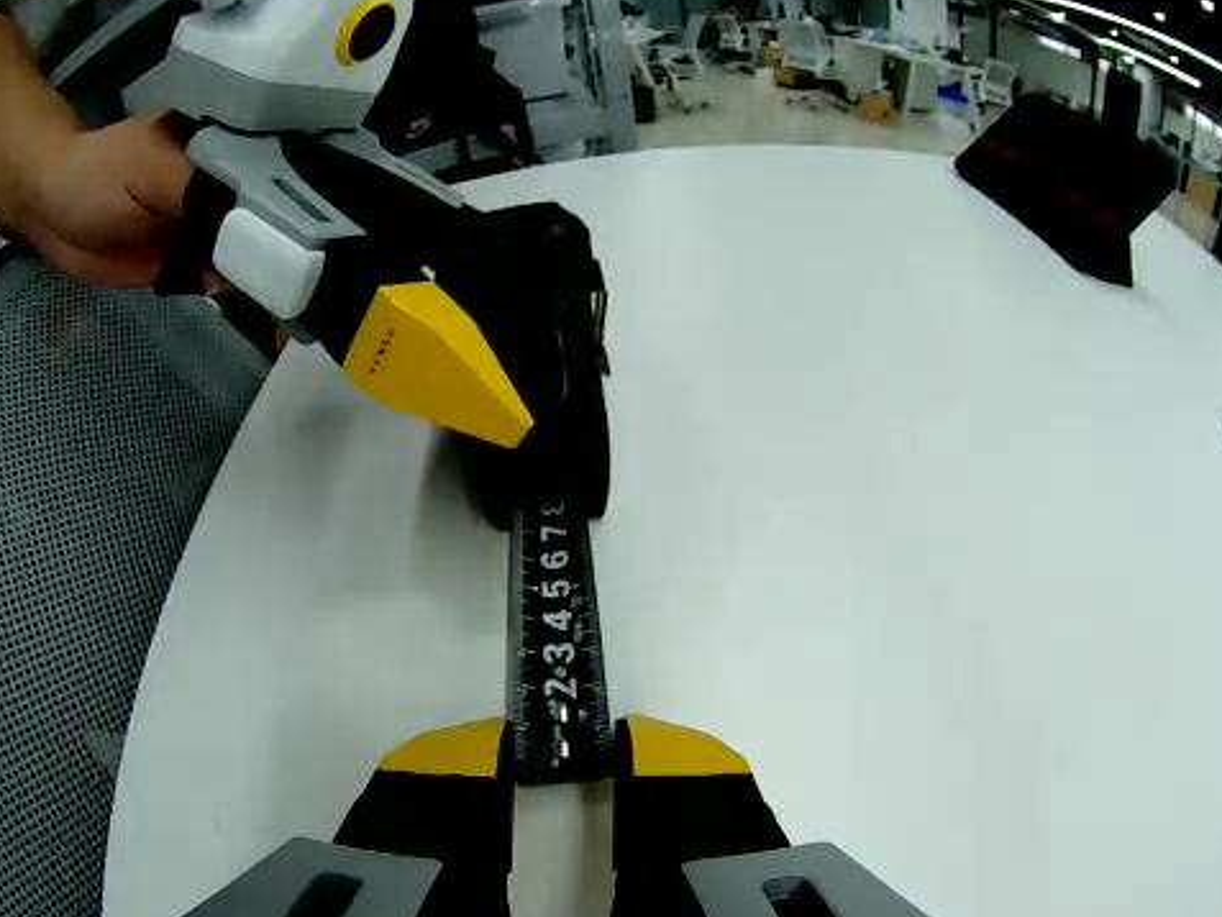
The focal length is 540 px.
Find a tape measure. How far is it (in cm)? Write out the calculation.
Pixel: (554, 644)
Edges: (510, 644), (599, 636)
Apparent span = sqrt((599 - 510)^2 + (644 - 636)^2) = 89 px
True span ≈ 2.2 cm
Distance = focal length * true span / apparent span = 540 * 2.2 / 89 = 13.3 cm
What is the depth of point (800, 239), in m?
0.31
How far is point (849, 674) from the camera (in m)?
0.13
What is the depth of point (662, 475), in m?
0.19
